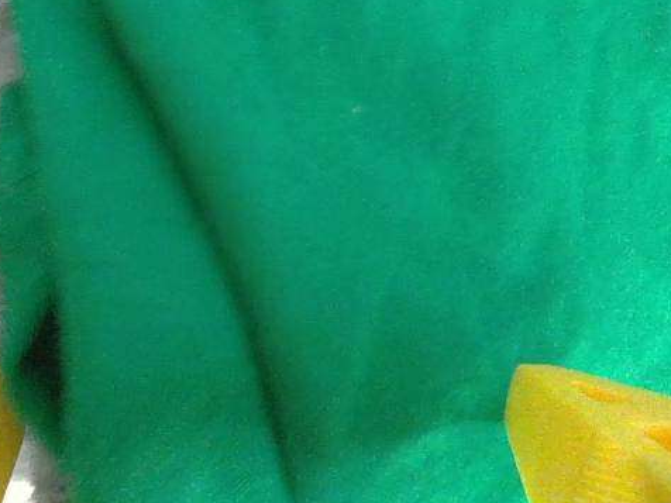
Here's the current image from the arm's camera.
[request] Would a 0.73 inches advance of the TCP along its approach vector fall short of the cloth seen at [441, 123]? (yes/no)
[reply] yes
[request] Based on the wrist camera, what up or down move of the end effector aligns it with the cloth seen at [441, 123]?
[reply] 1.5 inches up
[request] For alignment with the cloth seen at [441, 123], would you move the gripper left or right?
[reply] right
